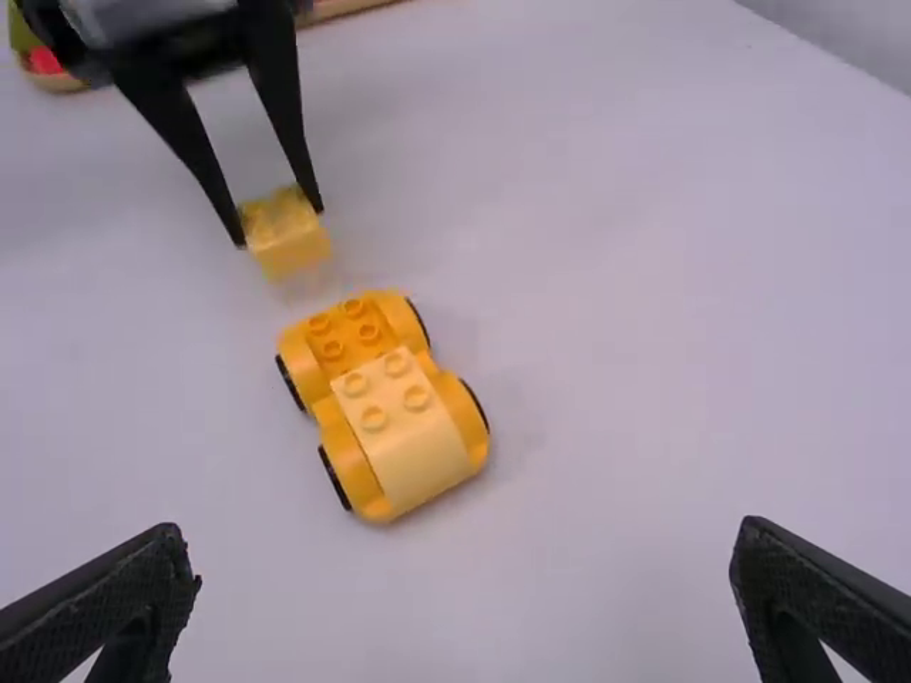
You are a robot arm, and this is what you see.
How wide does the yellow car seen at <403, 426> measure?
~5.1cm
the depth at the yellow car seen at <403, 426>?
~19.0cm
